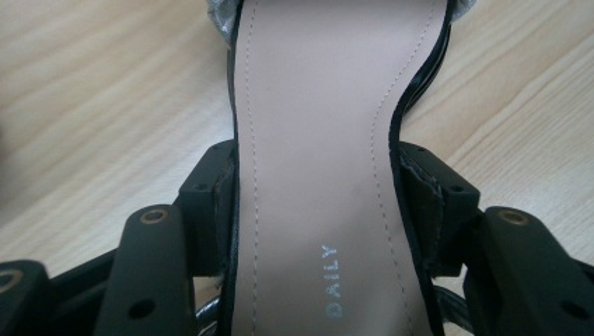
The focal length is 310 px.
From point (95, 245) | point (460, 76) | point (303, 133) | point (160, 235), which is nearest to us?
point (160, 235)

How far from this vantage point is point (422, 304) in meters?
0.075

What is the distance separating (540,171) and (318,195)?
0.368 ft

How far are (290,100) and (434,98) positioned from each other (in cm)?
7.5

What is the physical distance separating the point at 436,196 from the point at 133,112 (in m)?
0.120

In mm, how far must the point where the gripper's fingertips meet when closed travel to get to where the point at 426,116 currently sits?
62

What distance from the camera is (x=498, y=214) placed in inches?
2.77

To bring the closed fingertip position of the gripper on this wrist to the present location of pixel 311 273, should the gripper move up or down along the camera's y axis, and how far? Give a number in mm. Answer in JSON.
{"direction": "down", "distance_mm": 32}

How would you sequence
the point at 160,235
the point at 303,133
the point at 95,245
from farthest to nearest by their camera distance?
the point at 95,245
the point at 303,133
the point at 160,235

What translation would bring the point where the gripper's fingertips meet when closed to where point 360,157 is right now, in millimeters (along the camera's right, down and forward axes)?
(14, 1, -16)

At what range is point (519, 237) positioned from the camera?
63 mm

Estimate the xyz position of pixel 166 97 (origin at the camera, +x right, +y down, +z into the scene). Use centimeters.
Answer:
(-5.6, -3.0, 13.0)

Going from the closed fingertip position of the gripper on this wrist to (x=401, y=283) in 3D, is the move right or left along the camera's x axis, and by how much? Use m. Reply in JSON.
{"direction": "right", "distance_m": 0.022}

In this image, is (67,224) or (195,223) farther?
(67,224)

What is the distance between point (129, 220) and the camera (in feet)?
0.230

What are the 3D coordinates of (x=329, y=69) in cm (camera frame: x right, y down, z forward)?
(1.1, -3.3, 10.1)

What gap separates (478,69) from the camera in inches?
5.52

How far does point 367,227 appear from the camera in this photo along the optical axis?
0.274 feet

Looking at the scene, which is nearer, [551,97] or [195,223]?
[195,223]

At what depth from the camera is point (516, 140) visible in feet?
0.445

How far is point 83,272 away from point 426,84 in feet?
0.455

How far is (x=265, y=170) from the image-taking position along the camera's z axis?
9.2cm

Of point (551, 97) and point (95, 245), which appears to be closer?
point (95, 245)

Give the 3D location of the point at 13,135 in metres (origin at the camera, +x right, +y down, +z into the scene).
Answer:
(-0.116, -0.014, 0.124)

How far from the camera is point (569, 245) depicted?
0.426 feet

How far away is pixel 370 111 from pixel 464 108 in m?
0.067

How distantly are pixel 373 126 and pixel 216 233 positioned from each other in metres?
0.056
